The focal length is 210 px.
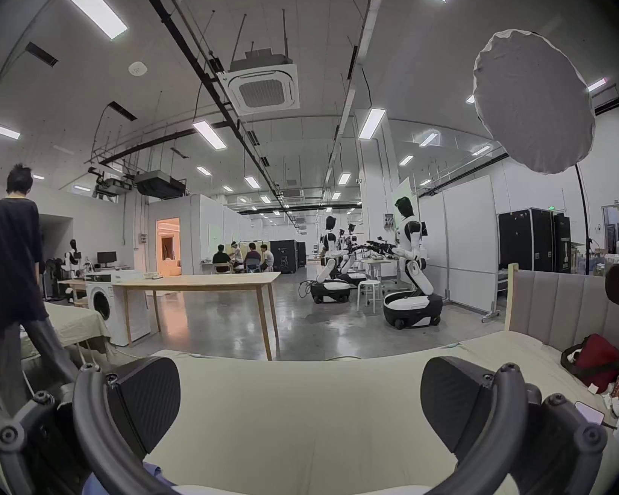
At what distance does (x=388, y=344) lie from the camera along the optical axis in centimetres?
191.4

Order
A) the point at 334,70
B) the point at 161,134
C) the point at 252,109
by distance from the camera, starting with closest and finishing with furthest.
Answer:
the point at 252,109 < the point at 334,70 < the point at 161,134

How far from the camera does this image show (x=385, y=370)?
2.490 ft

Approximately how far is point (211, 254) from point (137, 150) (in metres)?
4.160

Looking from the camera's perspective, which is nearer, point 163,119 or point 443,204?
point 443,204

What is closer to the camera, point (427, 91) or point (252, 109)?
point (252, 109)

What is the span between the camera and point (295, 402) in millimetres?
592

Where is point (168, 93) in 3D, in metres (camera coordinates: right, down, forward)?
(-3.500, -3.966, 3.670)

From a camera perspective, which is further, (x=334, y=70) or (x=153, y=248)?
(x=153, y=248)

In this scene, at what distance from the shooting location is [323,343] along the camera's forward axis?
2114 millimetres

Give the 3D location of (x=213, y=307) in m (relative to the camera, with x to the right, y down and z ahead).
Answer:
(-1.904, 1.178, 3.834)

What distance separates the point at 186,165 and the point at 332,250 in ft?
25.173

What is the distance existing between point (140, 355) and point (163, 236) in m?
6.344

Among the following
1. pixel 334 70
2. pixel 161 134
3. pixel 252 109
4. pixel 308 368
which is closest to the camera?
pixel 308 368

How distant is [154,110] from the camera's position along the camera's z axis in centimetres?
409.6

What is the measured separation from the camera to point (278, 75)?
2.209 m

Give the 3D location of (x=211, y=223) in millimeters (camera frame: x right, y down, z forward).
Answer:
(-3460, -871, 6998)

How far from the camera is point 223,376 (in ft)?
2.444

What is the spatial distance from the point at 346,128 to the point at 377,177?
2034mm

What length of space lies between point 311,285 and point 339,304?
0.603m

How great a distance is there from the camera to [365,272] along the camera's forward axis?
15.978 ft

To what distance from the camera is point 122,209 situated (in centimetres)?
555.5

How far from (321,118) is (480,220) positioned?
18.392 ft
